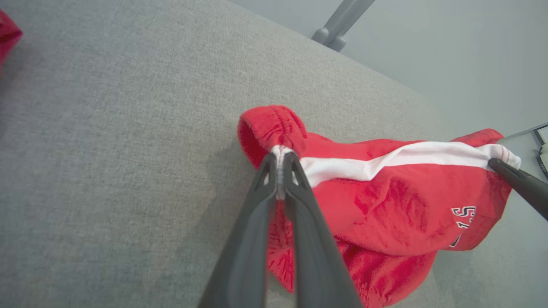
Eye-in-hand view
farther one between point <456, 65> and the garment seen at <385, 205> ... Point <456, 65>
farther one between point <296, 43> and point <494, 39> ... Point <494, 39>
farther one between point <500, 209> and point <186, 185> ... Point <500, 209>
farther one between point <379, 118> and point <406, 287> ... Point <379, 118>
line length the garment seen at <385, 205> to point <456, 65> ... 85 cm
